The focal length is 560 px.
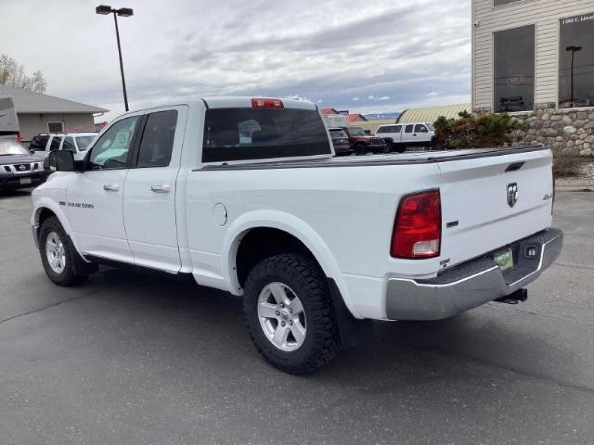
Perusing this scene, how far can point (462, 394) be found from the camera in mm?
3463

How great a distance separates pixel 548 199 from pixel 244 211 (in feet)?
7.34

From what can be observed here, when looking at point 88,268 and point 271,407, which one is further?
point 88,268

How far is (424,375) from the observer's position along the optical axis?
3738 mm

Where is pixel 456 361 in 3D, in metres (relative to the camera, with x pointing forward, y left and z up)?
(3.95, -1.12, -0.98)

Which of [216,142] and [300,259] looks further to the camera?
[216,142]

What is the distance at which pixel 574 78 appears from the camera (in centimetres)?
1706

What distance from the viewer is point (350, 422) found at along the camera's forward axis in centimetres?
318

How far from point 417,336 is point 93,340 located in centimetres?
263

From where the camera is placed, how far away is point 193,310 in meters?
5.29

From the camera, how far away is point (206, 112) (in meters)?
4.45

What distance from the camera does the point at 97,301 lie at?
5652 millimetres

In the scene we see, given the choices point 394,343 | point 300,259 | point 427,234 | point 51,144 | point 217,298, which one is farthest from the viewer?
point 51,144

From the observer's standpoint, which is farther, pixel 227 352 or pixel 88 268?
pixel 88 268

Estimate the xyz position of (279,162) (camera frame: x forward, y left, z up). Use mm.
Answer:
(4438, 142, 471)

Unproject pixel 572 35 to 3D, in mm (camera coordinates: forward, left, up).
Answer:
(16688, -8183, 5559)

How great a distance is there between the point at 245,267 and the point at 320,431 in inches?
57.0

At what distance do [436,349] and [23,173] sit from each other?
15.2m

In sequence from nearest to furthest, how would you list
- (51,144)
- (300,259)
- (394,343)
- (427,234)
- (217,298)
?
(427,234) < (300,259) < (394,343) < (217,298) < (51,144)

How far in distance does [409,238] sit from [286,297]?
1105 millimetres

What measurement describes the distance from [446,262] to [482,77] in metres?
17.1

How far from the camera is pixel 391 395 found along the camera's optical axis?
3492mm

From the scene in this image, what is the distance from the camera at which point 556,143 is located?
17281 mm
